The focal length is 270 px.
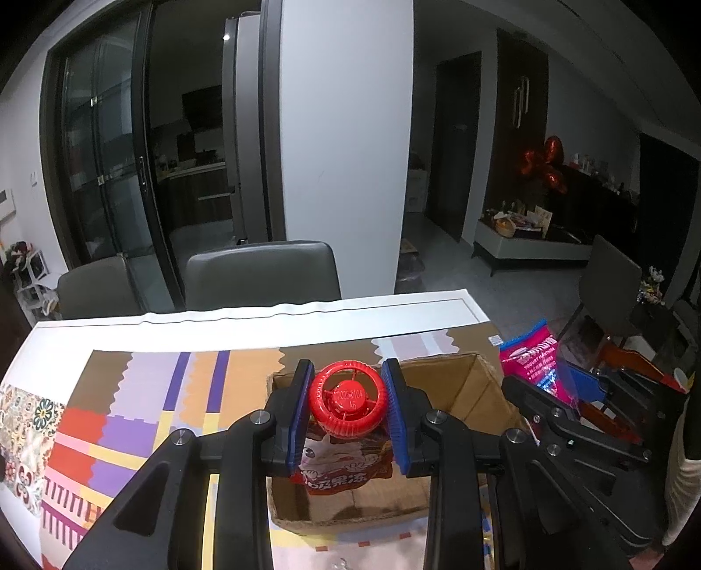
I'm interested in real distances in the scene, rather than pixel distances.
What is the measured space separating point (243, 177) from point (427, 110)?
2.74 metres

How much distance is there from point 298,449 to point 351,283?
4.746 feet

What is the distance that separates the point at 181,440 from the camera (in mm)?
61

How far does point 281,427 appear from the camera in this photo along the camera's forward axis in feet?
0.24

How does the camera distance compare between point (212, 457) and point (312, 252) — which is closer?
point (212, 457)

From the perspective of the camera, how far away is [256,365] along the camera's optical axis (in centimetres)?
44.9

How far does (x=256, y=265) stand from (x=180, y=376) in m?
0.30

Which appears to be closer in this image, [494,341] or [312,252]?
[494,341]

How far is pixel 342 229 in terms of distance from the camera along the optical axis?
132.1cm

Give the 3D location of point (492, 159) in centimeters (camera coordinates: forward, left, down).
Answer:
(187.3, -126.4, -120.5)

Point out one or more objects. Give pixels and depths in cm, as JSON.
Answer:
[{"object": "white table", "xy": [263, 325], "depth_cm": 53.5}, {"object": "patchwork tablecloth", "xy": [145, 395], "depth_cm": 36.3}, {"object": "jelly pouch", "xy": [346, 465], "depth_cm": 13.2}, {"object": "open cardboard box", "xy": [456, 386], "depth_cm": 29.9}]

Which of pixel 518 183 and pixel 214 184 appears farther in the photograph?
pixel 214 184

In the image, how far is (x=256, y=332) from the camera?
0.52 meters

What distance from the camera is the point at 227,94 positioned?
3.280ft

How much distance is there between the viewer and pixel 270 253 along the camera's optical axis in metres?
0.59

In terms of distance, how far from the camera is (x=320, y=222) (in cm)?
127.7

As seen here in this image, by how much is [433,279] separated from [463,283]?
10.22 inches

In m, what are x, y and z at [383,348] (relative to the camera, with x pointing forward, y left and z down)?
(0.490, -0.066, 0.093)
